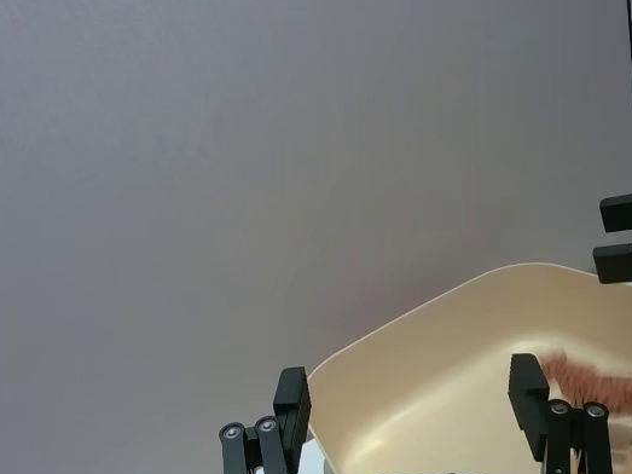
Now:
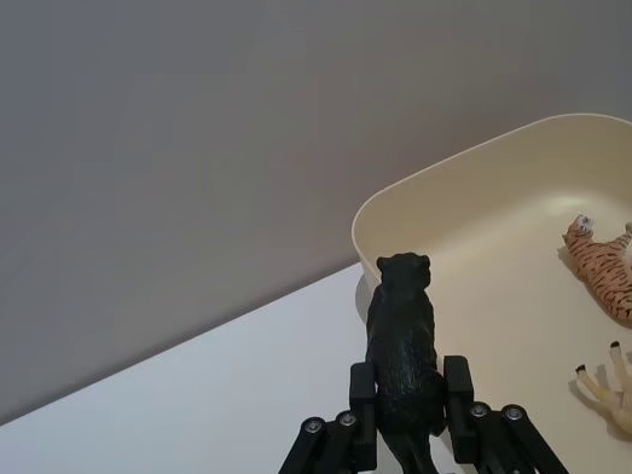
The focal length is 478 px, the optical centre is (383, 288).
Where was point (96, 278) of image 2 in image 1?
[41, 463]
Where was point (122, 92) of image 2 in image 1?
[65, 294]
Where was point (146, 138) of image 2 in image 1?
[88, 329]
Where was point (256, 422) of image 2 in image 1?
out of view
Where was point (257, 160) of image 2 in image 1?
[193, 337]
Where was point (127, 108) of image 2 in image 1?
[70, 306]
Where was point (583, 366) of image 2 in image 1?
out of view
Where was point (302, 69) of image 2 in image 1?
[223, 257]
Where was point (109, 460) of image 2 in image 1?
out of view
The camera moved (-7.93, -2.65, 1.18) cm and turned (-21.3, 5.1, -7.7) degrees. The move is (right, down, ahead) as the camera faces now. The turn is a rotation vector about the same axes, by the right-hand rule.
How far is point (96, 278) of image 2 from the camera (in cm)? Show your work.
Same point in image 1: (41, 463)
Lens distortion: small
Corrected for the turn = (41, 463) rotated by (21.3, -5.1, 7.7) degrees = (-19, 234)
Shift in x = -19 - 96 = -115 px
Pixels from centre = -19 - 383 = -402 px
Depth = (focal length * move right - pixels from centre * move ahead) / shift = (478 * (-7.93) - (-402) * 1.18) / (-115) = (-3790.54 - (-474.36)) / (-115) = -3316.18 / (-115) = 28.8 cm
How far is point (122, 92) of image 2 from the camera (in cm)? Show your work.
Same point in image 1: (65, 294)
Lens distortion: small
Corrected for the turn = (65, 294) rotated by (21.3, -5.1, 7.7) degrees = (-18, 47)
Shift in x = -18 - 122 = -140 px
Pixels from centre = -18 - 383 = -401 px
Depth = (focal length * move right - pixels from centre * move ahead) / shift = (478 * (-7.93) - (-401) * 1.18) / (-140) = (-3790.54 - (-473.18)) / (-140) = -3317.36 / (-140) = 23.7 cm
